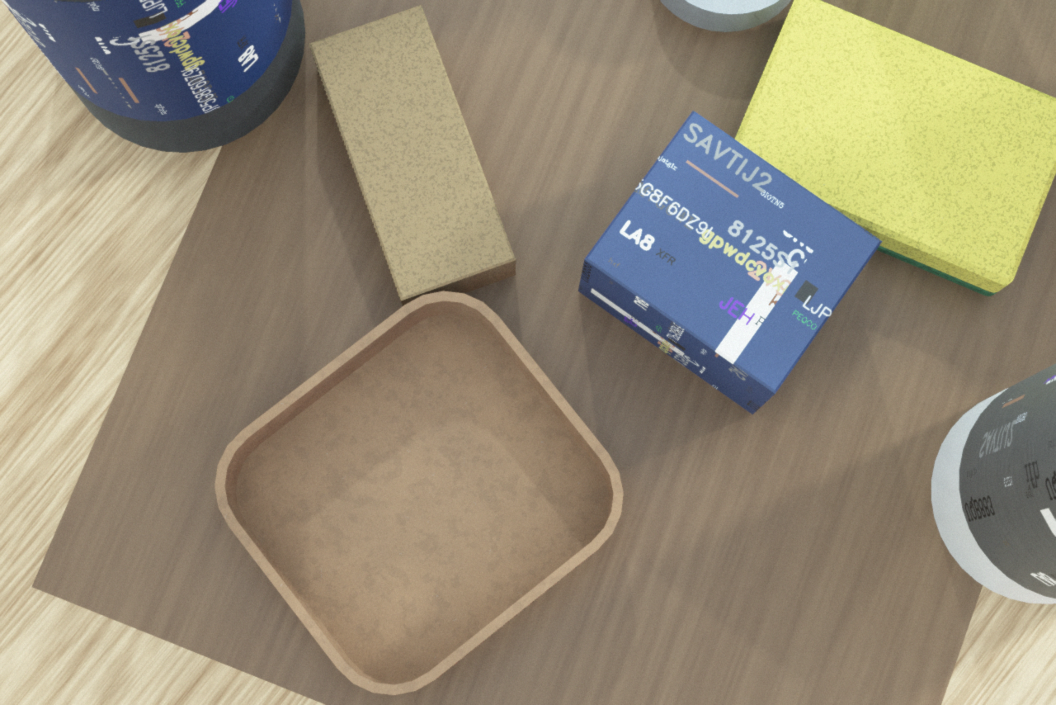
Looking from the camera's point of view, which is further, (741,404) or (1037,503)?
(741,404)

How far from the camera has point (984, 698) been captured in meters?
0.623

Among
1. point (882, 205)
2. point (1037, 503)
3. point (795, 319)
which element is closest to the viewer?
point (1037, 503)

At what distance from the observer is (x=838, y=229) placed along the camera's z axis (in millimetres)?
591

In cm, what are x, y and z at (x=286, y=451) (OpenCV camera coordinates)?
(-8.4, 3.5, 63.1)

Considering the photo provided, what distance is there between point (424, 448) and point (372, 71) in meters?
0.132

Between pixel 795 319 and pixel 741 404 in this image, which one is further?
pixel 741 404

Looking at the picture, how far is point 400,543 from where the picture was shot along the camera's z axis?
62.6cm

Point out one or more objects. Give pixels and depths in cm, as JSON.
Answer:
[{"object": "tray", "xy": [418, 492], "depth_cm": 62.9}]

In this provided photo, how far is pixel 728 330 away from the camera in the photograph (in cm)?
58.5

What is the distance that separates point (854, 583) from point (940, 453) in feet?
0.179

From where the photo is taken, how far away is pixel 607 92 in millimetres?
656

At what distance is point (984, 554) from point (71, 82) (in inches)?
13.30

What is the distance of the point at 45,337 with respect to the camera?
25.18 inches

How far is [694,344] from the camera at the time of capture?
1.956ft

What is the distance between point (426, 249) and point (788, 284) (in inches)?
4.86

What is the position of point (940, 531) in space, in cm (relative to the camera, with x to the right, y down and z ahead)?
(14.4, 6.2, 63.0)

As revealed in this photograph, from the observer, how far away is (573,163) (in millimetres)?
651
